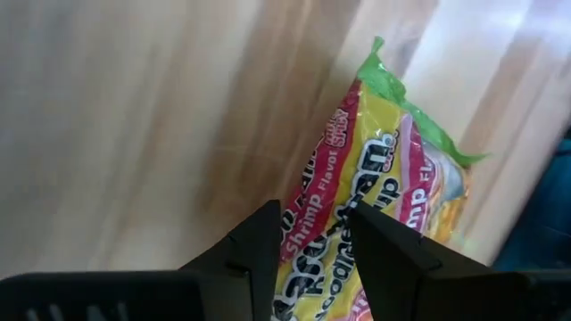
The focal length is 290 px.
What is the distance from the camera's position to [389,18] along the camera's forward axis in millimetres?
105

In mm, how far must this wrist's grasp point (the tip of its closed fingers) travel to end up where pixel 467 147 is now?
115

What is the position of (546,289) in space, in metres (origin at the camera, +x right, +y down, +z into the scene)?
(0.032, 0.015, 0.035)

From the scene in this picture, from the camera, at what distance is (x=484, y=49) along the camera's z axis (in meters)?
0.14

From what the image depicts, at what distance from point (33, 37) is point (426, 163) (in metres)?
0.12

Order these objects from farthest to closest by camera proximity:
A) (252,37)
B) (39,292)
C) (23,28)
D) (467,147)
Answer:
(467,147) → (252,37) → (23,28) → (39,292)

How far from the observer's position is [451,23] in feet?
0.41

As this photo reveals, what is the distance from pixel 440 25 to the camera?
0.12 m

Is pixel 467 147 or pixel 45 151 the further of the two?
pixel 467 147

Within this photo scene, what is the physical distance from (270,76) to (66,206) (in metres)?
0.07

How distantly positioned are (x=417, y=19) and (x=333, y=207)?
82 millimetres

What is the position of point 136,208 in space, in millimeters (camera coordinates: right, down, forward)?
(-45, 13, 84)

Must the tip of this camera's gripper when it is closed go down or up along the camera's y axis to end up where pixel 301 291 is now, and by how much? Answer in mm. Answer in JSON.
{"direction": "down", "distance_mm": 25}

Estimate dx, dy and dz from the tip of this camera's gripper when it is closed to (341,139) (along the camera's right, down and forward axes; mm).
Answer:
(7, -27, -14)

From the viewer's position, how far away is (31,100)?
0.06 metres

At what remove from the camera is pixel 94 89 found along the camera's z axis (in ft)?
0.23

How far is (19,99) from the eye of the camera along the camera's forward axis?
0.06m

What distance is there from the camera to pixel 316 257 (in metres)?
0.10

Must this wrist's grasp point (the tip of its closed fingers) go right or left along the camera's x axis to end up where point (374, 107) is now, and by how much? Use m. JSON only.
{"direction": "right", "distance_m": 0.019}

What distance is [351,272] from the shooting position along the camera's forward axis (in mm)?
103

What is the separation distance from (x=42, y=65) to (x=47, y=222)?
39 millimetres

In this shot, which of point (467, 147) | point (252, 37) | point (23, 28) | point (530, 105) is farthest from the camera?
point (530, 105)

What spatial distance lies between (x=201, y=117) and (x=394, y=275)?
6.7 centimetres

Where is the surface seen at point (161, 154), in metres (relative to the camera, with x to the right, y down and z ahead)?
(-0.036, -0.003, 0.082)

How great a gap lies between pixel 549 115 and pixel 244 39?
251mm

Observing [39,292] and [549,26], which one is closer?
[39,292]

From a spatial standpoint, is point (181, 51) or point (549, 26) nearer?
point (181, 51)
